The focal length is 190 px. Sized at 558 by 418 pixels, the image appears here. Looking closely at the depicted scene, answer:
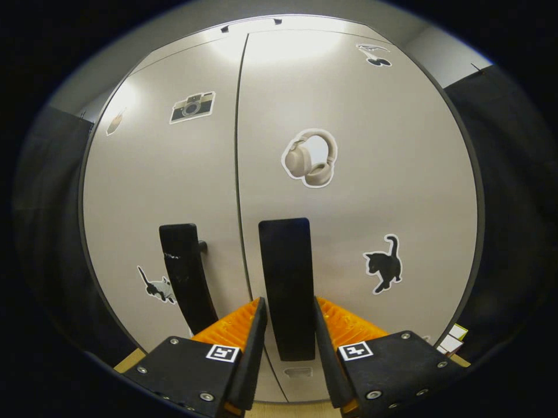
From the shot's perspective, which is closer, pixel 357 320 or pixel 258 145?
pixel 357 320

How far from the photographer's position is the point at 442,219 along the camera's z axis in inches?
5.11

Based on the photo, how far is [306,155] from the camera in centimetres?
14.2

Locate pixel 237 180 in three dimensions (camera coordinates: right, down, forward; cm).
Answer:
(-3.4, -2.6, 14.5)

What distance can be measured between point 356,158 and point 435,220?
104 mm

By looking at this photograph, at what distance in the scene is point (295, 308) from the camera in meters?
0.115

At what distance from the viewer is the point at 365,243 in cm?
13.7

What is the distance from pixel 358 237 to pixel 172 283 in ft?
0.481

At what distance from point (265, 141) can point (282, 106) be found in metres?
0.044

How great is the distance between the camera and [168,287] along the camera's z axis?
5.76 inches

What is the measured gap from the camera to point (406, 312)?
0.429 ft

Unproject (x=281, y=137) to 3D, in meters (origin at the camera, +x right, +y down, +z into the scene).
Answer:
(0.002, -0.067, 0.144)

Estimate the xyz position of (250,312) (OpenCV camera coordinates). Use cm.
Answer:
(-2.2, 8.6, 11.7)

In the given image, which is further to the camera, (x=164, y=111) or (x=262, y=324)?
(x=164, y=111)

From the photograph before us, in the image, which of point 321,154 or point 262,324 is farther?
point 321,154

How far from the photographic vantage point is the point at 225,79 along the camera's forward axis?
0.493 feet

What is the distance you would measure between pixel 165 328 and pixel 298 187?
0.770 ft

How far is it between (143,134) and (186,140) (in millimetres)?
70

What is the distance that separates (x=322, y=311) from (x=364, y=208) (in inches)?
3.74

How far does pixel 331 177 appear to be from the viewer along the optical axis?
0.460 feet

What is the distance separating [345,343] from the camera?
2.61 inches
